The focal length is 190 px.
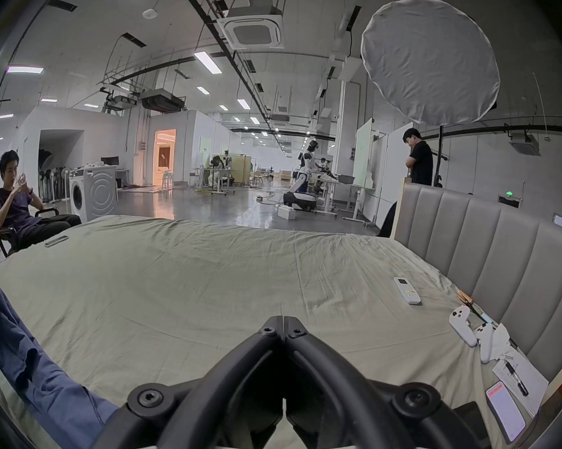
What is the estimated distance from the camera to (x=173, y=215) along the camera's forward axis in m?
3.165

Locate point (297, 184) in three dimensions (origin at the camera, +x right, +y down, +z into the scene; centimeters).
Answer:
(36.0, -87.2, 410.8)

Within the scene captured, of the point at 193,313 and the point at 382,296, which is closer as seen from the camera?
the point at 193,313

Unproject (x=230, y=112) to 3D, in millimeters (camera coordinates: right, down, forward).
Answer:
(-2032, -4526, 6875)

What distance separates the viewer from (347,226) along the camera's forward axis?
3.322 metres

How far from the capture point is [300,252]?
2.491 ft

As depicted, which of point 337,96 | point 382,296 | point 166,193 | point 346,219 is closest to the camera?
point 382,296

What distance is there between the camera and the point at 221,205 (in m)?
4.075

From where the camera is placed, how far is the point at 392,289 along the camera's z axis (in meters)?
0.520

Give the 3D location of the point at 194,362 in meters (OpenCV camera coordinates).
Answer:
(-0.148, 0.229, 0.250)

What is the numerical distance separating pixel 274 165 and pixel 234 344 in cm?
702.8

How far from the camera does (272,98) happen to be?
22.472 feet

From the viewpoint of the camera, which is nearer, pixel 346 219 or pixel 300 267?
pixel 300 267

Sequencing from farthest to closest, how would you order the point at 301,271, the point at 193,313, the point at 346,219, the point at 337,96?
the point at 337,96
the point at 346,219
the point at 301,271
the point at 193,313

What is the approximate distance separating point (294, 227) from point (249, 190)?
12.991 feet

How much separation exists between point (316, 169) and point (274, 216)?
140.2 centimetres

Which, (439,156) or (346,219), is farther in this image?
(346,219)

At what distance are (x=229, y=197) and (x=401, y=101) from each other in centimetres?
473.8

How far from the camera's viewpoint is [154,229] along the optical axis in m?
0.843

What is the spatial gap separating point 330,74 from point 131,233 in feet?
23.418

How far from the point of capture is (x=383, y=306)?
443 mm

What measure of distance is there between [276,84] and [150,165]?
19.012ft

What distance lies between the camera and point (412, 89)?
79.4 centimetres
